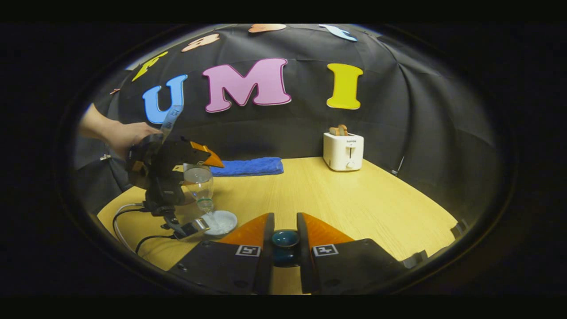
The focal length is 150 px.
Query: Find the distance between point column 328, row 80 and the camera. Give it in millimetres.
Result: Around 493 mm
Query: From this vantage point, how far off is point column 360, row 193? Give it in millimetres.
Result: Around 353 mm
Query: Please report the distance between the lens and point column 180, row 126. Give it in millimetres.
Result: Around 552 mm
Query: Estimate the distance between the camera and point column 223, row 111. Give it in millimetres.
Result: Around 549 mm
Query: hey which is further back, point column 201, row 104 or point column 287, row 56
Result: Point column 201, row 104
Query: Point column 305, row 144 — depth? Give it in millimetres.
Result: Around 658 mm
Query: Kindly provide the distance between point column 305, row 144 and point column 180, row 126. Give it in millimetres.
Result: Around 641 mm
